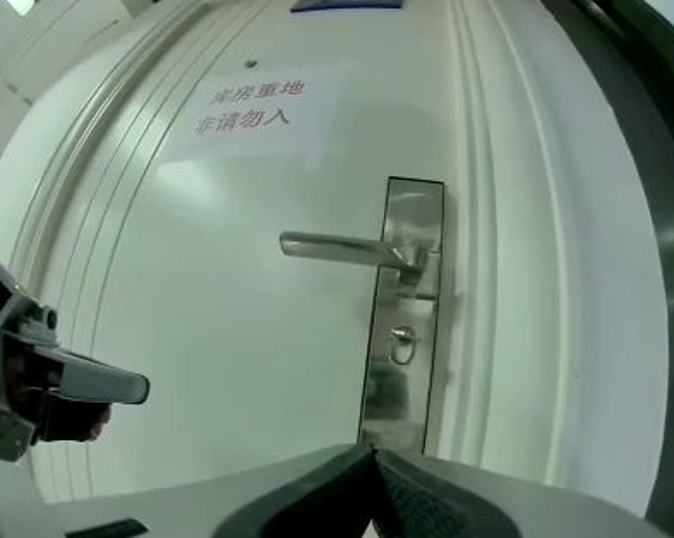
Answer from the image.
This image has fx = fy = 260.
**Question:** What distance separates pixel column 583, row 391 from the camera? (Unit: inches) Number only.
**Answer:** 6.5

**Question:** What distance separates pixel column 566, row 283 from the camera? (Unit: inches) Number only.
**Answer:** 7.5

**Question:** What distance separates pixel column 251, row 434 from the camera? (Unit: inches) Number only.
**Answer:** 9.8

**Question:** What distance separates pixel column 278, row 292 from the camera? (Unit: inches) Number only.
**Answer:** 11.9

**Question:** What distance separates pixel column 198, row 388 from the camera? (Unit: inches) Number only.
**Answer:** 11.0

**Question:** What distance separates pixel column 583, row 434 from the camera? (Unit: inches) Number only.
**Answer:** 5.9

